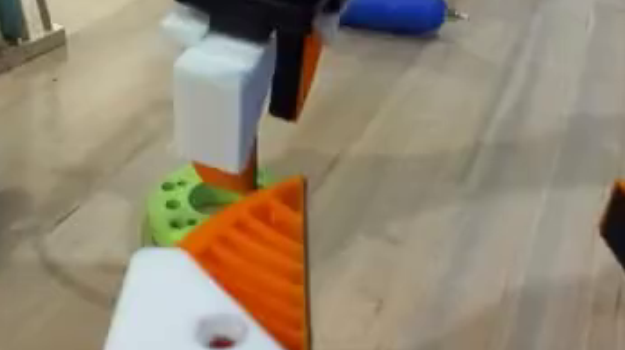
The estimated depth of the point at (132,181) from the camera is 46.2 centimetres.
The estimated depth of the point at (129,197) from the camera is 44.7 centimetres.
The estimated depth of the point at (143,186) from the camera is 45.7 centimetres.
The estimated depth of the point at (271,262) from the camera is 16.1 centimetres.
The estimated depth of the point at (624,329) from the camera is 36.8 centimetres.
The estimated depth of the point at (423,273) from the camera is 39.6 centimetres.
